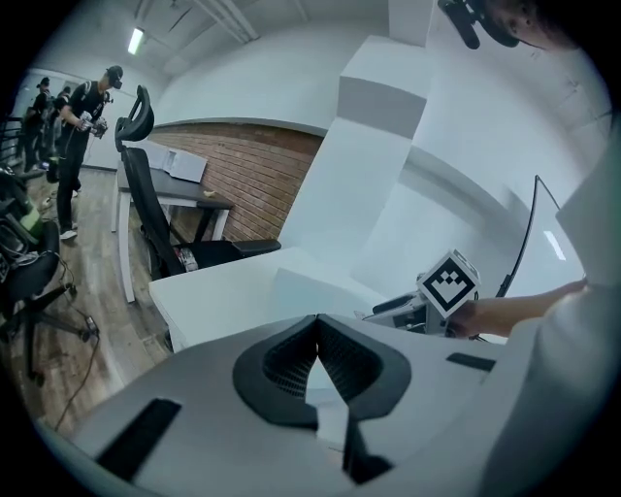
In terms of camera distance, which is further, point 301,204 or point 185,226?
point 185,226

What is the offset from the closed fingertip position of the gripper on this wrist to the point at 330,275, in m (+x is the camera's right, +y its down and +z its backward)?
(0.067, 0.070, -0.479)

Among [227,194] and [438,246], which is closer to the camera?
[438,246]

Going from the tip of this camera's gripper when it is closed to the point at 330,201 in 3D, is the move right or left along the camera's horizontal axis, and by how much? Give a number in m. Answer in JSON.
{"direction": "right", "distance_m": 0.079}

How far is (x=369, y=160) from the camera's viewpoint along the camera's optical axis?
0.600 meters

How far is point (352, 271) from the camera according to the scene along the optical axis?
84.8 cm

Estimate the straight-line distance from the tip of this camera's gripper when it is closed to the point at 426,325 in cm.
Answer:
17.2

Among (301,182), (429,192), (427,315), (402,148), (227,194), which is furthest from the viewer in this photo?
(227,194)

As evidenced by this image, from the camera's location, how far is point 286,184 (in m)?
0.948

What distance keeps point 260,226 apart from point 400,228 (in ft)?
3.022

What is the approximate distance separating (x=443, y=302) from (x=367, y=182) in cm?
59.7

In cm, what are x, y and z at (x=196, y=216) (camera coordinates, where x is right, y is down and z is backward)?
(-120.3, -29.3, -128.0)

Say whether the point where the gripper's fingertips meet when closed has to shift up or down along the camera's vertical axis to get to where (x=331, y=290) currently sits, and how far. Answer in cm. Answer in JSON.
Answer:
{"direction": "down", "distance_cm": 9.6}

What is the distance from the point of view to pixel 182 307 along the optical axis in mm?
166

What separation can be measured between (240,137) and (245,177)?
41.8cm

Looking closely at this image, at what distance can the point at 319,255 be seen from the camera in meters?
0.713

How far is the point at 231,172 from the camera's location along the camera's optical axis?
1099 mm

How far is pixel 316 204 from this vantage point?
698 mm

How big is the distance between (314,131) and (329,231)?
65.0 centimetres

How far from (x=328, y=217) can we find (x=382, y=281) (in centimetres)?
49.6

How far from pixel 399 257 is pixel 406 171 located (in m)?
0.498

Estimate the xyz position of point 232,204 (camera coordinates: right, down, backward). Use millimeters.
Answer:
(-630, -323, -1053)

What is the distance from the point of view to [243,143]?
1039 millimetres

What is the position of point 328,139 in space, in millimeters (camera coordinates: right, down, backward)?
(84, -541, -650)

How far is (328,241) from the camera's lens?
694mm

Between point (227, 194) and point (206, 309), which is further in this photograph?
point (227, 194)

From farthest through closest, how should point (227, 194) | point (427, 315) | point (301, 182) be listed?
point (227, 194), point (301, 182), point (427, 315)
